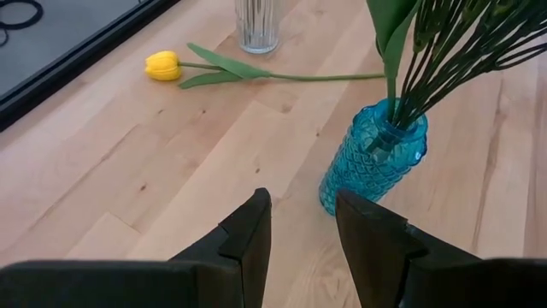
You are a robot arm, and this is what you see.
- the blue vase @ (373, 167) lateral displacement relative to the gripper: 6 centimetres to the right
- fingers to the blue vase @ (373, 167) forward along the approach axis: 9 centimetres
